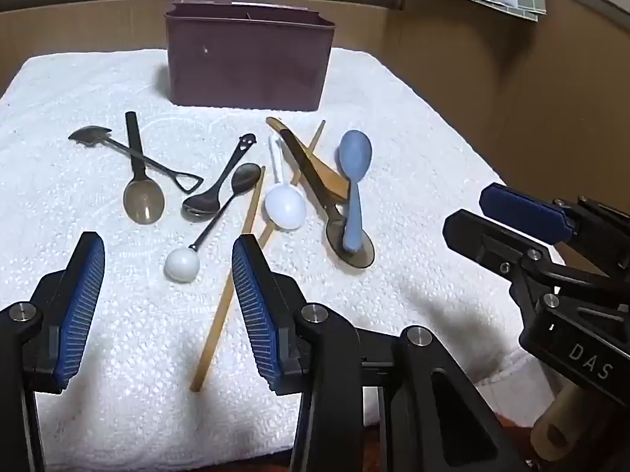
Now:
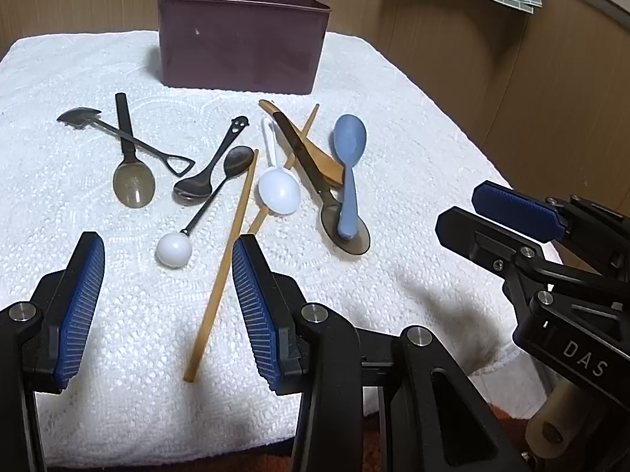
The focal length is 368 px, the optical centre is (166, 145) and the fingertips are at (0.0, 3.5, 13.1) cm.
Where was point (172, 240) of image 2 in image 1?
[181, 255]
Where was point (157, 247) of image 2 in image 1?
[166, 262]
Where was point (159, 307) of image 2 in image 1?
[167, 319]
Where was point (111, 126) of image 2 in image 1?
[121, 144]
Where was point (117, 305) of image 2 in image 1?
[127, 318]
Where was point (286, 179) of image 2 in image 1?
[292, 195]
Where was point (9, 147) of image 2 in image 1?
[21, 164]
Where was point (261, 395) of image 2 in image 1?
[265, 404]
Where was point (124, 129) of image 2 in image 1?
[134, 147]
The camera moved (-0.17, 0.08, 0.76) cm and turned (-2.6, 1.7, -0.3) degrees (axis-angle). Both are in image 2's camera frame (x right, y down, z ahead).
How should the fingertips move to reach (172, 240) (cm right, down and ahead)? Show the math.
Match in image 1: (181, 255)
Lens distortion: small
Without the rotation = (181, 255) rotated by (2.6, -1.7, 0.3) degrees = (169, 237)
Disparity in x = 169 - 172 = -3 px, too small to triangulate
Estimated depth ≈ 22.0 cm
Right of the camera = (x - centre x) · depth / focal length = (172 - 166) · 22.0 / 368 = 0.4 cm
Down from the camera = (y - centre y) · depth / focal length = (240 - 145) · 22.0 / 368 = 5.7 cm
Offset = (right, down, depth) - fingertips = (0.4, 5.7, 22.0) - (0.0, 3.5, 13.1) = (0.4, 2.2, 8.9) cm
Between the fingers? no
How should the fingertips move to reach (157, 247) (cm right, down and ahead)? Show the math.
Match in image 1: (166, 262)
Lens distortion: small
Without the rotation = (166, 262) rotated by (2.6, -1.7, 0.3) degrees = (155, 244)
Disparity in y = 244 - 247 = -3 px, too small to triangulate
Estimated depth ≈ 22.2 cm
Right of the camera ≈ -0.5 cm
Down from the camera ≈ 6.3 cm
Offset = (right, down, depth) - fingertips = (-0.5, 6.3, 22.2) - (0.0, 3.5, 13.1) = (-0.5, 2.8, 9.1) cm
Between the fingers? no
